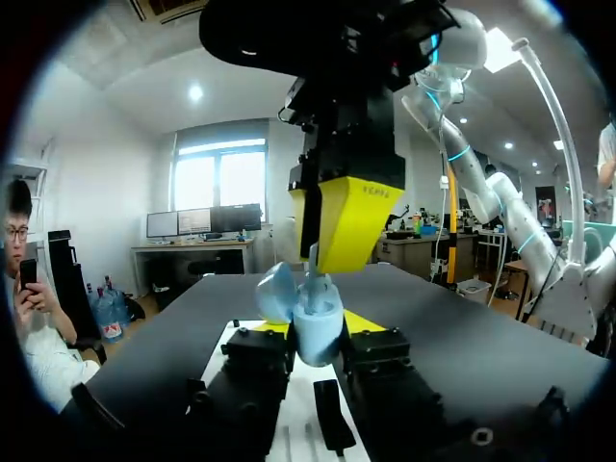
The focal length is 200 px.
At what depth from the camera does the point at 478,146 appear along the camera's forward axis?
114.45 inches

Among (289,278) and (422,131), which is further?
(422,131)

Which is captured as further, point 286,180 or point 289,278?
point 286,180

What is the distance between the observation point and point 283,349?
0.225 feet

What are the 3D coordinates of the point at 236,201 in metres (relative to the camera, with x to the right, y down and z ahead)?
(-1.148, -0.481, 2.699)

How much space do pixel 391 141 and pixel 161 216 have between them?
2.90 m

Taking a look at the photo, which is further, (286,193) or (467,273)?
(286,193)

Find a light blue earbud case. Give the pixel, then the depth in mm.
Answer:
[316, 323], 77 mm

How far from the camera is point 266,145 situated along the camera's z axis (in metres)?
2.67

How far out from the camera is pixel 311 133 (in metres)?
0.11

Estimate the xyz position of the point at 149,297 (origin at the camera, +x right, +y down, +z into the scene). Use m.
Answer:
(-2.175, 0.812, 1.869)

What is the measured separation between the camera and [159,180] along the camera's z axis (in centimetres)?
231.8

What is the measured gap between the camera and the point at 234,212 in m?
2.35

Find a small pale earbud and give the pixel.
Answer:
(312, 263)

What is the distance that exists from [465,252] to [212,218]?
2.93m

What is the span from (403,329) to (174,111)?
3234 millimetres

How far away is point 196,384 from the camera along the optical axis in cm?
12.1

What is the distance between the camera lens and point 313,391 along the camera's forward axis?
163 mm

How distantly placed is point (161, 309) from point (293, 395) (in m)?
2.23
